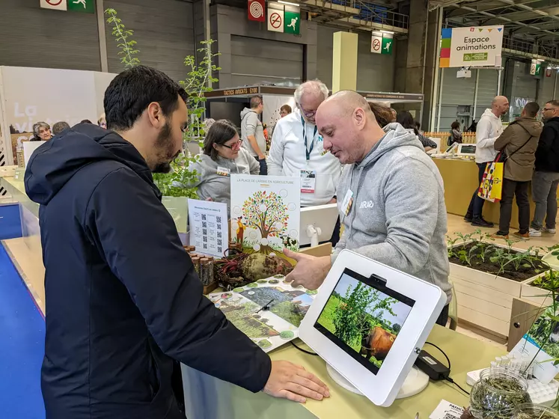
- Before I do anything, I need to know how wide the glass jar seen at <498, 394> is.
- About 0.4 ft
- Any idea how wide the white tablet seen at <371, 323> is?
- About 1.0 ft
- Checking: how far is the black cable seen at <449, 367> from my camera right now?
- About 4.2 ft
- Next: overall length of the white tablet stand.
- About 0.7 ft
